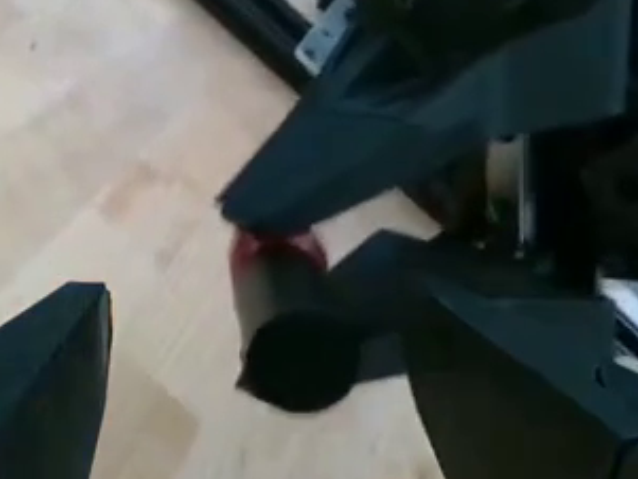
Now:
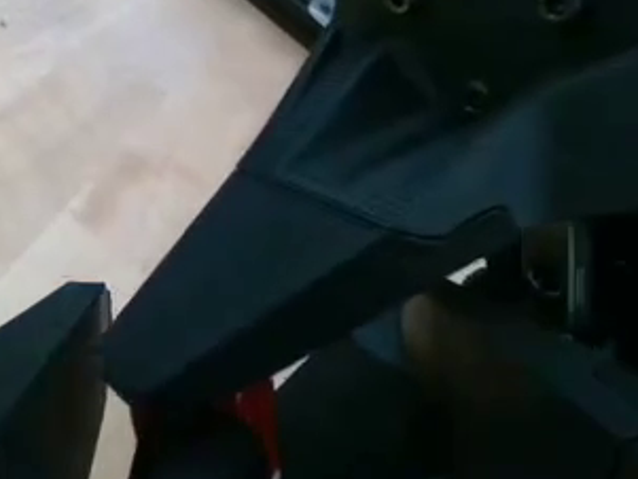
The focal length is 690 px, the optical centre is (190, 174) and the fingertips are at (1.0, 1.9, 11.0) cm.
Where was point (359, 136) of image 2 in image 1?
[378, 89]
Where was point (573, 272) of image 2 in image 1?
[523, 207]
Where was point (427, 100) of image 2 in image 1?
[419, 70]
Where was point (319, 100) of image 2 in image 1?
[349, 67]
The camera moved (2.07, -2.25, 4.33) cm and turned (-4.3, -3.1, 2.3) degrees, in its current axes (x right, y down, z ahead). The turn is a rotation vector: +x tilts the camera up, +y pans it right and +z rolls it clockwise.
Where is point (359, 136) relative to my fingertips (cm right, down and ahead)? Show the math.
Match in image 1: (378, 89)
Lens distortion: small
Without the rotation = (378, 89) rotated by (4.3, 3.1, -2.3) degrees = (417, 25)
Disparity in y = 25 − 136 = -111 px
Pixels from centre = 25 − 174 = -149 px
Depth = (focal length × move down − pixels from centre × move ahead) ÷ disparity = (690 × (-2.25) − (-149) × 4.33) ÷ (-111) = (-1552.5 − (-645.17)) ÷ (-111) = -907.33 ÷ (-111) = 8.2 cm
Right of the camera = (x − centre x) × depth ÷ focal length = (359 − 190) × 8.2 ÷ 690 = 2.0 cm
Down from the camera = (y − centre y) × depth ÷ focal length = (136 − 174) × 8.2 ÷ 690 = -0.5 cm
Offset = (right, down, depth) − fingertips = (2.0, -0.5, 8.2) − (1.0, 1.9, 11.0) = (1.0, -2.4, -2.8) cm
Between the fingers? no
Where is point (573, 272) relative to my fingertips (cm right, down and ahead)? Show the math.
Match in image 1: (523, 207)
Lens distortion: small
Without the rotation = (523, 207) rotated by (4.3, 3.1, -2.3) degrees = (570, 141)
Disparity in y = 141 − 272 = -131 px
Pixels from centre = 141 − 174 = -33 px
Depth = (focal length × move down − pixels from centre × move ahead) ÷ disparity = (690 × (-2.25) − (-33) × 4.33) ÷ (-131) = (-1552.5 − (-142.89)) ÷ (-131) = -1409.61 ÷ (-131) = 10.8 cm
Right of the camera = (x − centre x) × depth ÷ focal length = (573 − 190) × 10.8 ÷ 690 = 6.0 cm
Down from the camera = (y − centre y) × depth ÷ focal length = (272 − 174) × 10.8 ÷ 690 = 1.5 cm
Offset = (right, down, depth) − fingertips = (6.0, 1.5, 10.8) − (1.0, 1.9, 11.0) = (5.0, -0.4, -0.2) cm
Between the fingers? no
